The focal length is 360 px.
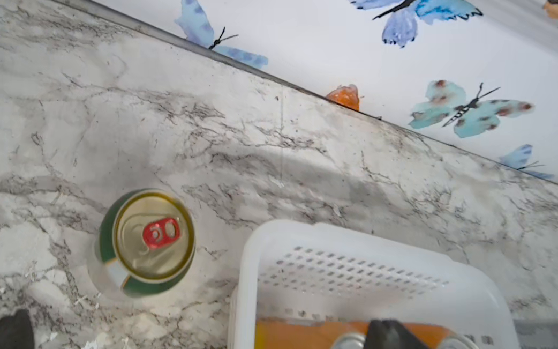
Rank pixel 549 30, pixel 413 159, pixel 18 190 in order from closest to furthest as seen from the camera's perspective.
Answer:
pixel 18 190 → pixel 549 30 → pixel 413 159

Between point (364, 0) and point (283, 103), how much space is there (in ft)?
0.463

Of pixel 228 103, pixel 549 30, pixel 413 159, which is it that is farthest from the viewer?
pixel 413 159

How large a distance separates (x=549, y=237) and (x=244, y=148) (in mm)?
518

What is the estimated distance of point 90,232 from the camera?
298mm

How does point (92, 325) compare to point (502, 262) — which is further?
point (502, 262)

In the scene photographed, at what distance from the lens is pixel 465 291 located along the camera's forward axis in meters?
0.381

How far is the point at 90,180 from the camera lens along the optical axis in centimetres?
31.0

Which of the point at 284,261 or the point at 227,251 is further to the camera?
the point at 227,251

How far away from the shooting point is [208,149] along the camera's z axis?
0.387 m

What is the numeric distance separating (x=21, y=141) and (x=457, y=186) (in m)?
0.568

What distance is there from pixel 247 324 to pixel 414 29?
0.352m

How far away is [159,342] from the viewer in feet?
1.011

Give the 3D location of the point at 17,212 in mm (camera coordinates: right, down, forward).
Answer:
(-219, 32, 269)

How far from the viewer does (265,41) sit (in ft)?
1.440

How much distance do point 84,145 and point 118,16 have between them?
0.555 ft

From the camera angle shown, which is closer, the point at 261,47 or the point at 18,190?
the point at 18,190

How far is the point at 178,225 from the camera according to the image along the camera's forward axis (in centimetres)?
23.0

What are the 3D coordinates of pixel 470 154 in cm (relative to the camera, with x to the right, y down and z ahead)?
(28.3, -3.4, 63.6)

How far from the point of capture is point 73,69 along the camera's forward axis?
328 mm

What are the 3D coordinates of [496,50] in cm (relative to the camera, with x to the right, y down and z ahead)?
(24.1, -13.7, 46.6)

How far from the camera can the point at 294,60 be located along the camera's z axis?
1.536 feet

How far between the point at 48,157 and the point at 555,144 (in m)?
0.693
